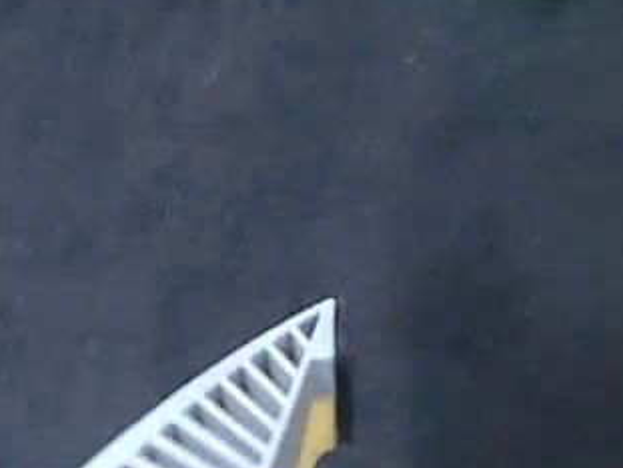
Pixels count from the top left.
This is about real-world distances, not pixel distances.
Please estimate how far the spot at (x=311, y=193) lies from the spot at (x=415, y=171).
1.8 centimetres
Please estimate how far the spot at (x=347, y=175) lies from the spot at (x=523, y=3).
4.1 centimetres
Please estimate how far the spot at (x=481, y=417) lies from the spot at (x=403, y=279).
2.4 centimetres
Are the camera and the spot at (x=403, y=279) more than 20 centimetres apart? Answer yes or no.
no
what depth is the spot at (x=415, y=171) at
14.7 centimetres
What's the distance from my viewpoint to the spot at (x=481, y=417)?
14.0 centimetres
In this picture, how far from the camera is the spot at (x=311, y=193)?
15.0 centimetres
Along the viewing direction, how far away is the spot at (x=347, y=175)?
14.9 centimetres
